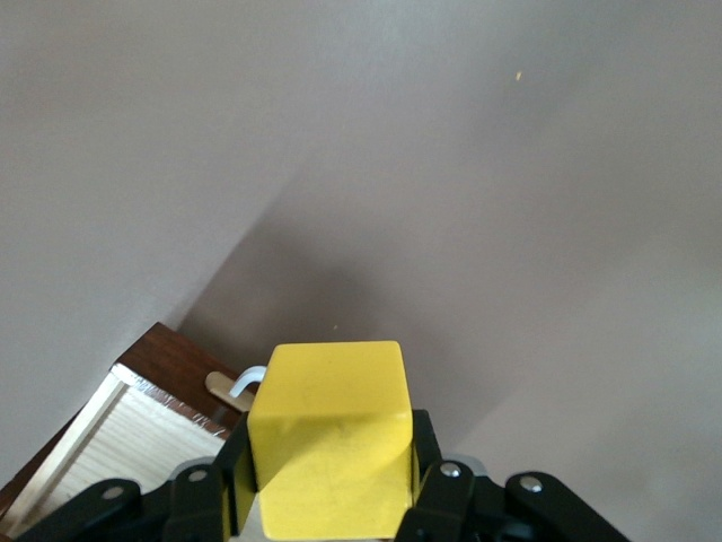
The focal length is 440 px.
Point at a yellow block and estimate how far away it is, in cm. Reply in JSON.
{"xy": [329, 418], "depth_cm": 12.8}
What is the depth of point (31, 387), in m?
0.482
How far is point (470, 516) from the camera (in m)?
0.102
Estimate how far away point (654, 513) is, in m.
0.581
